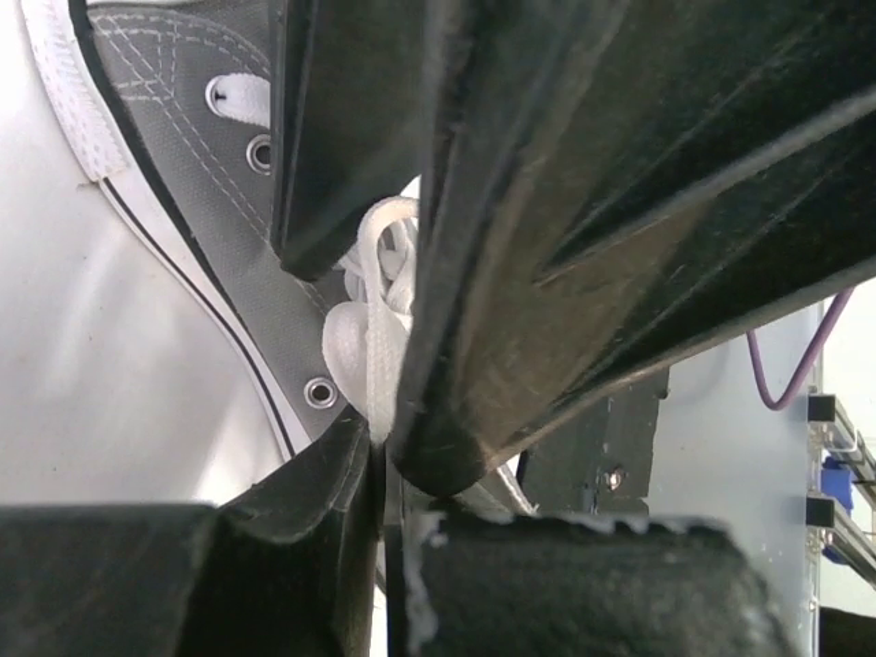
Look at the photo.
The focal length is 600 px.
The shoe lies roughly 9.6 cm from the fingertips.
